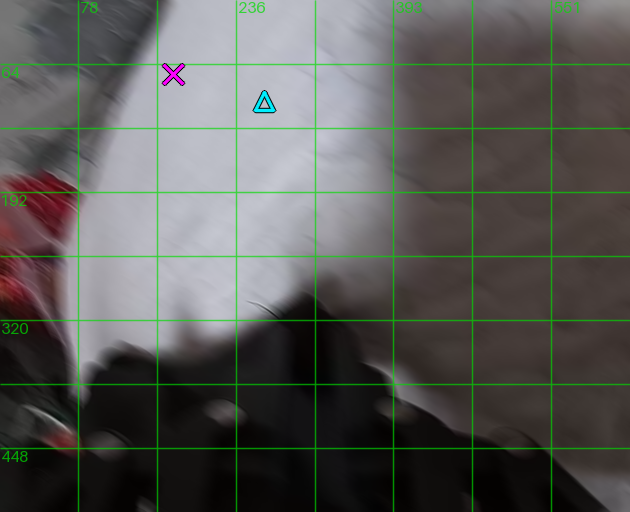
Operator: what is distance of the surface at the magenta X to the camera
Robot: 0.257 meters, roughly.
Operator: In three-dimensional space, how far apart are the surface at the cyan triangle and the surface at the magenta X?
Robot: About 0.140 meters.
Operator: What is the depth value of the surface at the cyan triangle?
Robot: It's 0.165 meters away.
